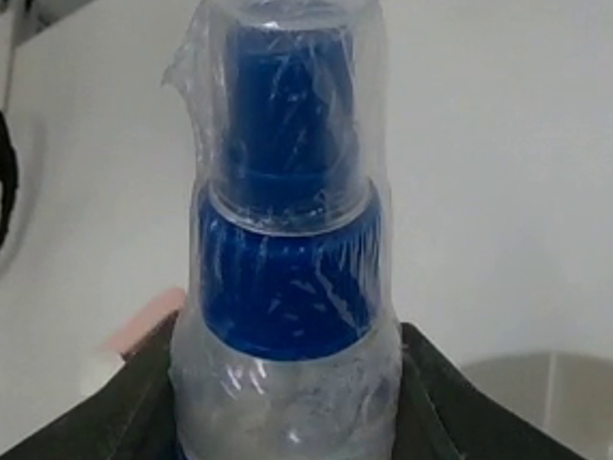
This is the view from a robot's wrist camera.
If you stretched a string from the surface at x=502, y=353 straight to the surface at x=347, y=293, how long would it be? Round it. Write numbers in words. ten inches
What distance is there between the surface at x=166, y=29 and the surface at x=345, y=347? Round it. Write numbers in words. twenty inches
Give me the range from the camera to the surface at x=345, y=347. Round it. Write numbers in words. four inches
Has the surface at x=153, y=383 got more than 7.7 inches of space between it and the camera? no
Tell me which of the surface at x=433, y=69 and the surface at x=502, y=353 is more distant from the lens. the surface at x=433, y=69
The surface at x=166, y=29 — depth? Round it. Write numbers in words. twenty-three inches
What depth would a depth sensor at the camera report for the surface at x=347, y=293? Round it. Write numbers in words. four inches
